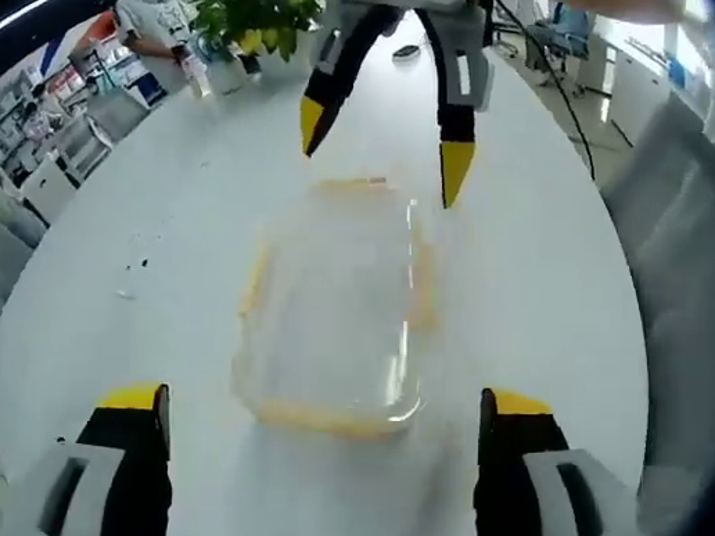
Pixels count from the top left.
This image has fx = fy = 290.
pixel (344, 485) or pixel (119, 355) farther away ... pixel (119, 355)
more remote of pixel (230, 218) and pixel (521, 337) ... pixel (230, 218)
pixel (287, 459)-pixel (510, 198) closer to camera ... pixel (287, 459)
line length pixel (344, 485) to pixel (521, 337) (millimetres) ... 174
